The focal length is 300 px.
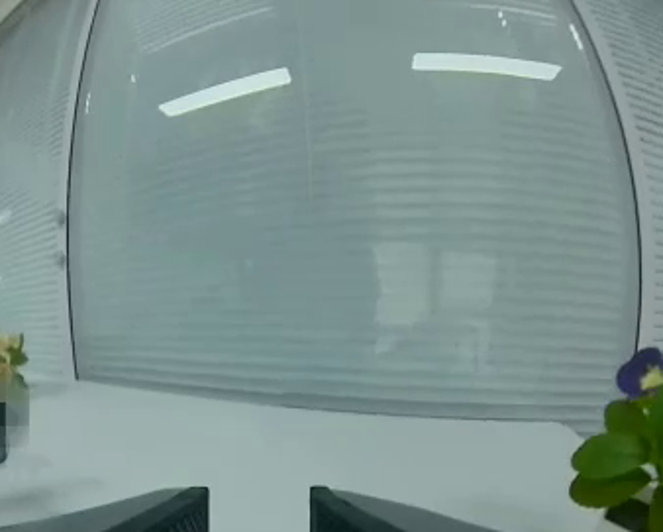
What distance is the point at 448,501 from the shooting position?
20.8 cm

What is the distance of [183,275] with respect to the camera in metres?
0.477

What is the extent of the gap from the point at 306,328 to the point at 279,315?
4.8 centimetres

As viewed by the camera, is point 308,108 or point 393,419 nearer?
point 393,419

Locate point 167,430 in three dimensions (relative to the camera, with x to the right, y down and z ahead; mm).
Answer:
(-207, 208, 300)

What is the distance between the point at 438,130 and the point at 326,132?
0.542ft

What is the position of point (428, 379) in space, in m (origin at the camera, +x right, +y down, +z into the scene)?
(0.149, 0.160, 0.420)

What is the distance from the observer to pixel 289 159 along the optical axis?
1.556 ft

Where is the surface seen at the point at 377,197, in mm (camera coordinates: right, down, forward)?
(68, -100, 454)

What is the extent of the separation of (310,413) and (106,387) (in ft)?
1.399

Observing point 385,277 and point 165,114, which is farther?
point 165,114

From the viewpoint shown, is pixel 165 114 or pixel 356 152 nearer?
pixel 356 152

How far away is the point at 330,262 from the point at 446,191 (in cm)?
19.6

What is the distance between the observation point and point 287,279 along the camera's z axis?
457mm

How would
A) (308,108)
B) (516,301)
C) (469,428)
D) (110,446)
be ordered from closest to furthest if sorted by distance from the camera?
(110,446) → (469,428) → (516,301) → (308,108)

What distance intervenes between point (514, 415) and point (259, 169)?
1.793 ft

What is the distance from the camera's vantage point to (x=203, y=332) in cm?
46.3

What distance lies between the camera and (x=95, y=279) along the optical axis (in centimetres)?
49.7

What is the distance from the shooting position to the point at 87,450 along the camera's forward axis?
214 mm

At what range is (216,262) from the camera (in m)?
0.472

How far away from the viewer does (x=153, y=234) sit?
1.612ft

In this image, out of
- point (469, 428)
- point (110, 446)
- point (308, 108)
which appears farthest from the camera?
point (308, 108)

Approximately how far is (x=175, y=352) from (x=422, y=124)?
55.2 cm
